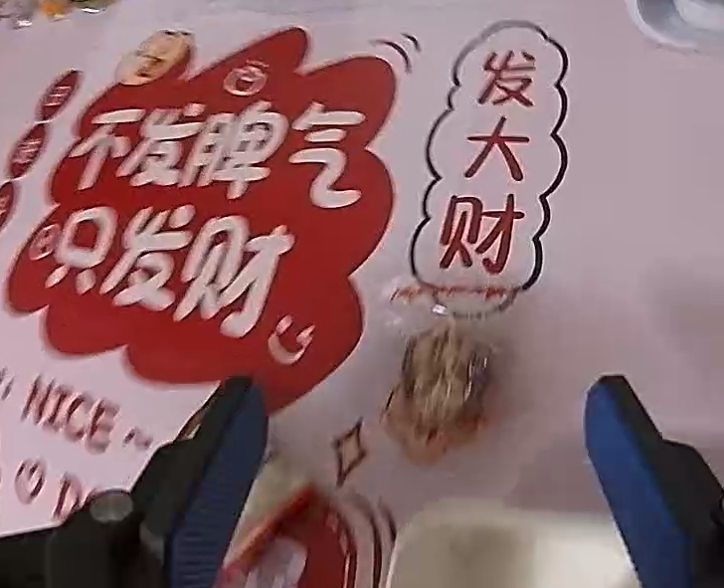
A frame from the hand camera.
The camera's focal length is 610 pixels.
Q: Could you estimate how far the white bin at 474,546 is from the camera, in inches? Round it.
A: 10 inches.
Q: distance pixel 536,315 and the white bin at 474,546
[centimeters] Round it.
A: 12 centimeters.
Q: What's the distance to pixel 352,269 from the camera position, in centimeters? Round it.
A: 35 centimeters.
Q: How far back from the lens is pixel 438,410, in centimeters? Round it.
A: 28 centimeters.
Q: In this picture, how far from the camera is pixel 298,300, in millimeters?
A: 355 millimeters.
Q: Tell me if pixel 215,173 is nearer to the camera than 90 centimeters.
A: Yes.
